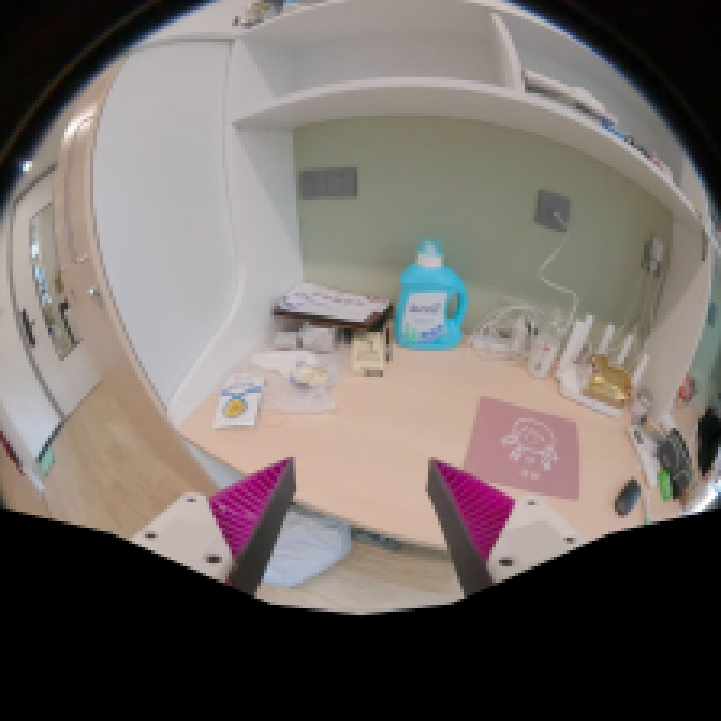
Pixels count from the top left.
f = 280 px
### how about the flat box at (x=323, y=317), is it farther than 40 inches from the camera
Nope

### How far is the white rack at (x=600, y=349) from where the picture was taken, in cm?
It's about 54.6 centimeters away.

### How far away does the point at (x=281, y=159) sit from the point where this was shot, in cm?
Estimated at 60.4 centimeters.

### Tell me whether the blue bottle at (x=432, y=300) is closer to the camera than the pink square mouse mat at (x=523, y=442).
Nope

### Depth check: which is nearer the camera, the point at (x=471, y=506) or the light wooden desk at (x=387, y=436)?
It's the point at (x=471, y=506).

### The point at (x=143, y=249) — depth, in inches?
It's 14.2 inches away.

